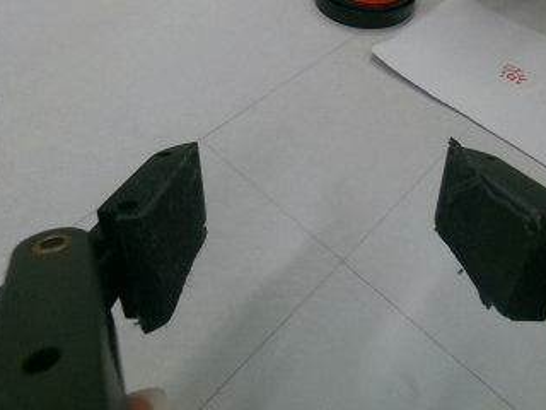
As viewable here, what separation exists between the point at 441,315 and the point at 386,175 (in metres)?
0.068

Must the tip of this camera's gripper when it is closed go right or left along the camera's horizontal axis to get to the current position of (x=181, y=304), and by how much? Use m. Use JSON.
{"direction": "left", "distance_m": 0.046}

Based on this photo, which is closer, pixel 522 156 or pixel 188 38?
pixel 522 156

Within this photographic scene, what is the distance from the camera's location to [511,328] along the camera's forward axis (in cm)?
13.4

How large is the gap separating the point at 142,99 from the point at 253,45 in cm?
7.5

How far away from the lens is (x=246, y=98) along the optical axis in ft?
0.662

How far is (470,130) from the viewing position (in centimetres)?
18.7

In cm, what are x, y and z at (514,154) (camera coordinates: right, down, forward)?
(12.2, -2.6, 17.8)

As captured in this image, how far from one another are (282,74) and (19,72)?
0.146m

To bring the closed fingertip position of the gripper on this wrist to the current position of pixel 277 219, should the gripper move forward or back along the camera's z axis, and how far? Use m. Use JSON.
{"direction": "forward", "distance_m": 0.055}

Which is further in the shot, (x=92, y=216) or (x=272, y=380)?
(x=92, y=216)

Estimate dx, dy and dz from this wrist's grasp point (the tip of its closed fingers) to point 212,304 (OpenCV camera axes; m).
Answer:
(-0.035, 0.043, 0.036)

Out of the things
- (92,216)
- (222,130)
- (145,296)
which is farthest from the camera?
(222,130)

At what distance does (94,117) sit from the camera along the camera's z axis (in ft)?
0.642

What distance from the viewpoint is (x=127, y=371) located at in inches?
5.17

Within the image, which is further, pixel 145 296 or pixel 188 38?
pixel 188 38

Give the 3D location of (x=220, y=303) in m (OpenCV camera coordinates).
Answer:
(-0.020, 0.037, 0.143)

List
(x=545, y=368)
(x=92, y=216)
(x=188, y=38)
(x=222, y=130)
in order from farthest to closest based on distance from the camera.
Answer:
(x=188, y=38) → (x=222, y=130) → (x=92, y=216) → (x=545, y=368)

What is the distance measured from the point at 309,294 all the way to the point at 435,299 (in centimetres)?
5.0

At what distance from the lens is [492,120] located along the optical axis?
7.47 inches

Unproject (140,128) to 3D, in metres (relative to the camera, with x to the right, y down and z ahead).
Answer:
(-0.066, -0.038, 0.191)

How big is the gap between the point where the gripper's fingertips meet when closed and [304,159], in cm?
7.4

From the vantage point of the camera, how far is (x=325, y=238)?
6.16 inches

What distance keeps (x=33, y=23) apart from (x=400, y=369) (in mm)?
281

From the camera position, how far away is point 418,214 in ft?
0.531

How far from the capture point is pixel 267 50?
0.223m

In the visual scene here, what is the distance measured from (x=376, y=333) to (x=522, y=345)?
5.5 centimetres
